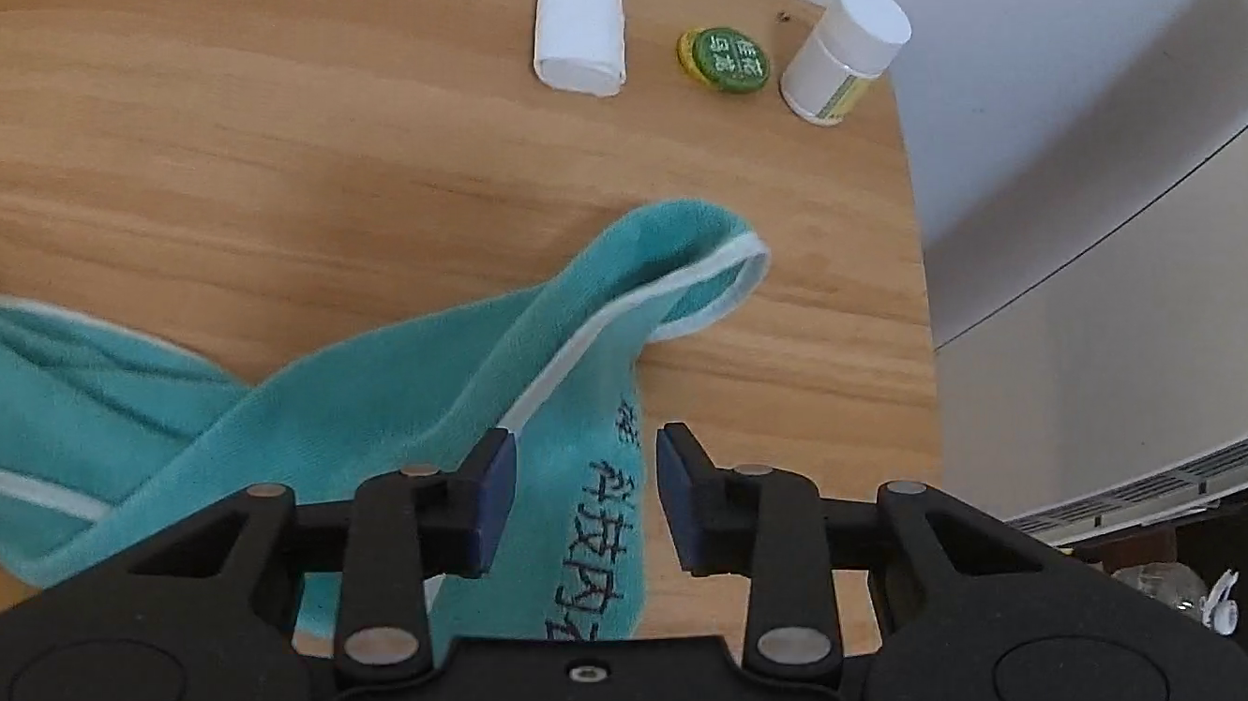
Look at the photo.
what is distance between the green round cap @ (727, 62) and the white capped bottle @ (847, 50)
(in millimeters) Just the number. 63
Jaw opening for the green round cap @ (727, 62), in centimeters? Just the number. 5.0
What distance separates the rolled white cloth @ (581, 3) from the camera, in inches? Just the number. 12.7
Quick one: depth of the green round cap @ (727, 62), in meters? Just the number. 0.334
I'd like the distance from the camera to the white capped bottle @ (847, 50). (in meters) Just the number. 0.296
